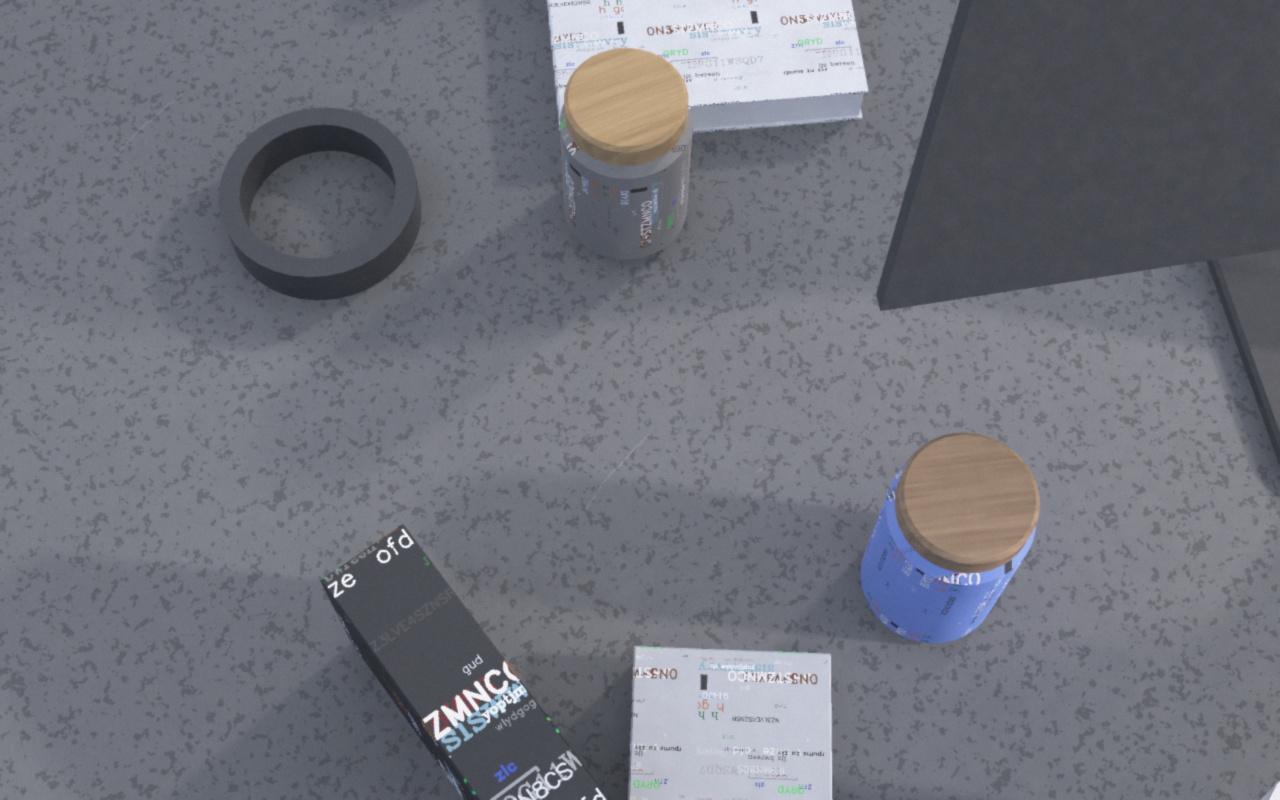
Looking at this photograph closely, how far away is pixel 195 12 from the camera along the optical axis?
913 millimetres

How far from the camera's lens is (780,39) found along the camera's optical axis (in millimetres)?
880

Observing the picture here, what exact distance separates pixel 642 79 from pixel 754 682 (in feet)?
0.895

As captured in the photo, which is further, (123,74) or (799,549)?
(123,74)

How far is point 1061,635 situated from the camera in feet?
2.545

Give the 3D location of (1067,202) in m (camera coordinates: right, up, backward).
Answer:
(0.162, 0.075, -0.651)

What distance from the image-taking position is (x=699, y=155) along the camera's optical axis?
0.879 m

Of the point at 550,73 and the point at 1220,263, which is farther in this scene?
the point at 550,73

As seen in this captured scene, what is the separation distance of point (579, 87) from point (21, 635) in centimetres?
35.1

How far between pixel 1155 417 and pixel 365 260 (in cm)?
38.5

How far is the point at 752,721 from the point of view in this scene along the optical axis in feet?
2.398

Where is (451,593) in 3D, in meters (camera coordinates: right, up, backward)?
(-0.075, -0.077, -0.689)

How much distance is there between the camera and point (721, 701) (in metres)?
0.734

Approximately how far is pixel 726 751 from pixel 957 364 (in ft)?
0.750

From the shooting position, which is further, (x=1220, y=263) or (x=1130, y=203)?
(x=1220, y=263)

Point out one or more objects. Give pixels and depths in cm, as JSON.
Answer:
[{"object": "jar", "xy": [626, 153], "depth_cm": 76.4}]

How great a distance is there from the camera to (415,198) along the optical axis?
2.757 ft

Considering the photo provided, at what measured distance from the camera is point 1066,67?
566mm
